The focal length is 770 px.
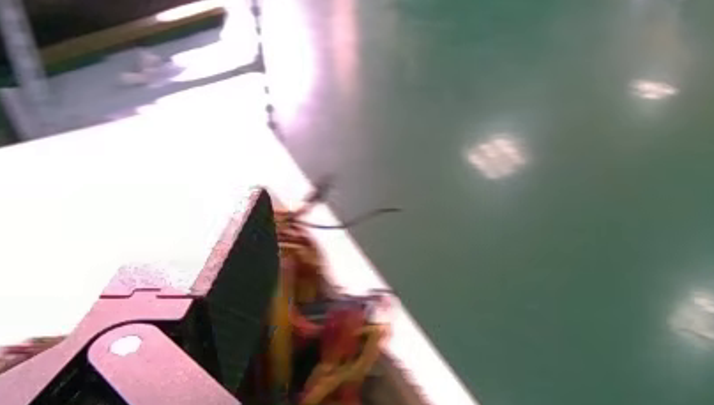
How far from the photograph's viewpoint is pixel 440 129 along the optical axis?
2.337 meters

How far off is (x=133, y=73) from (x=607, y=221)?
1.211 meters

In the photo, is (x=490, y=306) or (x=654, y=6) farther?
(x=654, y=6)

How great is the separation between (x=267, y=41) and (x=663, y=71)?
1418 mm

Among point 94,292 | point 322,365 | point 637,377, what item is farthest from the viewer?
point 637,377

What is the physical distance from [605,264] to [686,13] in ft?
5.264

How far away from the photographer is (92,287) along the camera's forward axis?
87.2 cm

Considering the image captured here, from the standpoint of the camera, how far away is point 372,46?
2.772 meters

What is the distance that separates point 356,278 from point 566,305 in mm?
1019

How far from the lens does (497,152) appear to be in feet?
7.346

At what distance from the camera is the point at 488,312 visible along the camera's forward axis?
5.743ft

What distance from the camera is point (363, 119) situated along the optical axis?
239.7 cm

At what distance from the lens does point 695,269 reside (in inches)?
71.72

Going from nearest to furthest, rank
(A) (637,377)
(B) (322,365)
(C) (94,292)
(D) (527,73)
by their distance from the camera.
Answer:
(B) (322,365), (C) (94,292), (A) (637,377), (D) (527,73)

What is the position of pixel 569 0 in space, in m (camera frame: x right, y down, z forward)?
(0.880, -0.833, 3.058)

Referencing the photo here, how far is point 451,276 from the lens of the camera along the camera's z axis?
72.65 inches

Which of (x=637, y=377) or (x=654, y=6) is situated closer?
(x=637, y=377)

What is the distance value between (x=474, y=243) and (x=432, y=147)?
437 mm

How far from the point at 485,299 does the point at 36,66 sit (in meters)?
1.052

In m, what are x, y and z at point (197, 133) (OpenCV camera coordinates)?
(-0.212, -0.096, 1.096)

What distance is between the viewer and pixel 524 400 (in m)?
1.555

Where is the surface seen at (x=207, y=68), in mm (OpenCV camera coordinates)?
(-335, -313, 1842)

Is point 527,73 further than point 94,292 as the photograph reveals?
Yes
